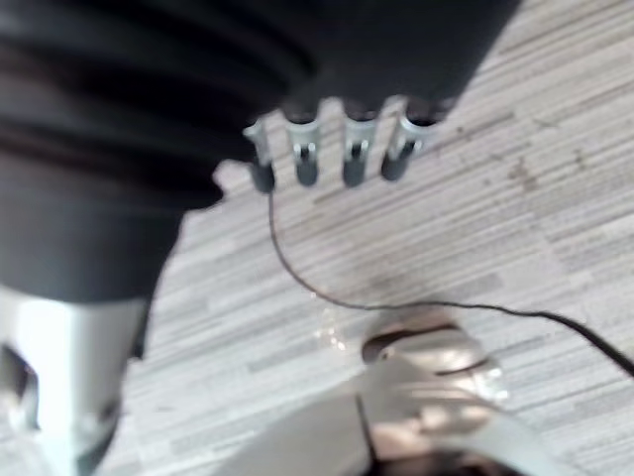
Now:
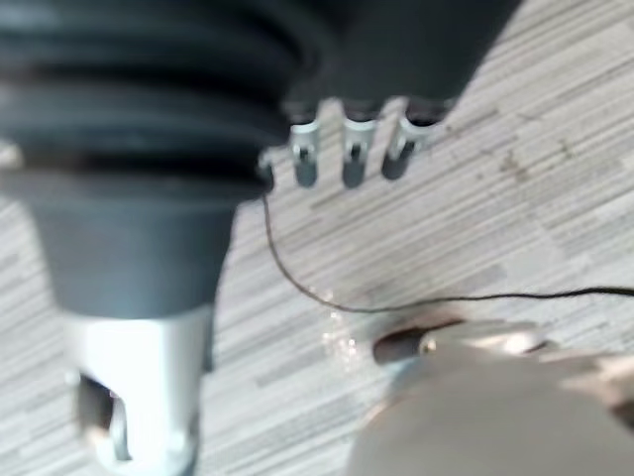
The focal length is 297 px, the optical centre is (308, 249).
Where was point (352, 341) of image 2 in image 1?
[342, 337]
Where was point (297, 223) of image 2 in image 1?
[299, 216]
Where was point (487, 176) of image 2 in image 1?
[495, 182]
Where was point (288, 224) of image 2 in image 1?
[291, 217]
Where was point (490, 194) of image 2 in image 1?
[495, 202]
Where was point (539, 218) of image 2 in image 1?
[543, 230]
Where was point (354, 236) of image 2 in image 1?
[353, 234]
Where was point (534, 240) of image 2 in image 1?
[535, 252]
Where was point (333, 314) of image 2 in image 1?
[326, 309]
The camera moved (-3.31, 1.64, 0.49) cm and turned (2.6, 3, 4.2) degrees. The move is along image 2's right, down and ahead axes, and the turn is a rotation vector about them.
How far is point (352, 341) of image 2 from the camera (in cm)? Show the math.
Match in image 1: (342, 337)
Lens distortion: small
Corrected for the turn = (342, 337) rotated by (-2.6, -3, -4.2) degrees = (334, 349)
Disparity in x = 334 - 352 = -18 px
Pixels from centre = 334 - 308 = 26 px
Depth = (focal length * move right - pixels from centre * move ahead) / disparity = (297 * (-3.31) - 26 * 0.49) / (-18) = (-983.07 - 12.74) / (-18) = -995.81 / (-18) = 55.3 cm
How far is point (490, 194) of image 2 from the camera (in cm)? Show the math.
Match in image 1: (495, 202)
Lens distortion: small
Corrected for the turn = (495, 202) rotated by (-2.6, -3, -4.2) degrees = (470, 204)
Disparity in x = 470 - 490 = -20 px
Pixels from centre = 470 - 308 = 162 px
Depth = (focal length * move right - pixels from centre * move ahead) / disparity = (297 * (-3.31) - 162 * 0.49) / (-20) = (-983.07 - 79.38) / (-20) = -1062.45 / (-20) = 53.1 cm
